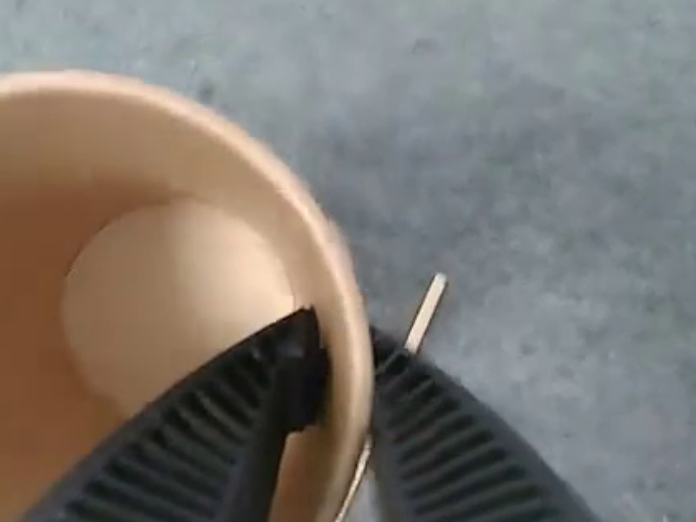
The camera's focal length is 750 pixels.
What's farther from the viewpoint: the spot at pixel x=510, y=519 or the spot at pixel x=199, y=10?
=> the spot at pixel x=199, y=10
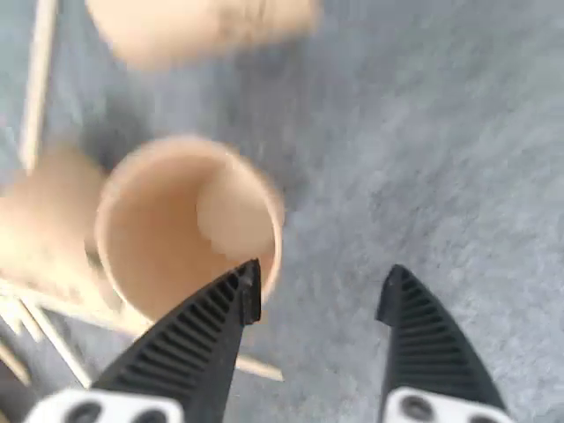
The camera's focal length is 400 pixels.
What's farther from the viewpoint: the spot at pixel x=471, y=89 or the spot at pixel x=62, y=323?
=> the spot at pixel x=62, y=323
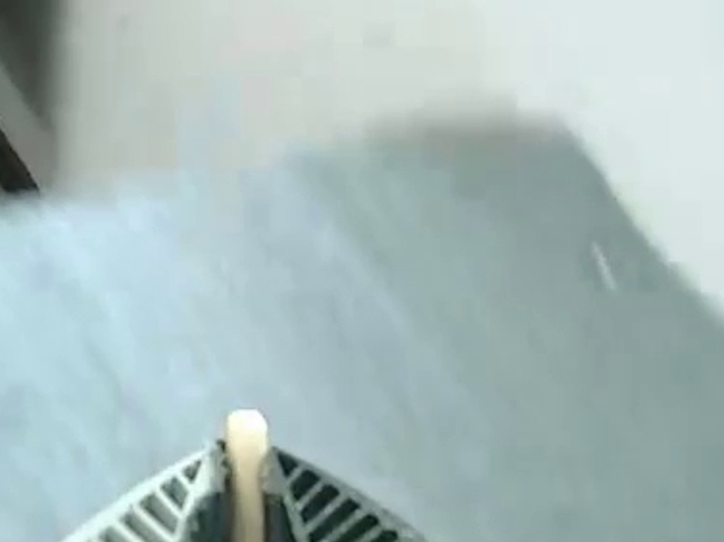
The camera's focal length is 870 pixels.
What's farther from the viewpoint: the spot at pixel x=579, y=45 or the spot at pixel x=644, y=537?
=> the spot at pixel x=579, y=45
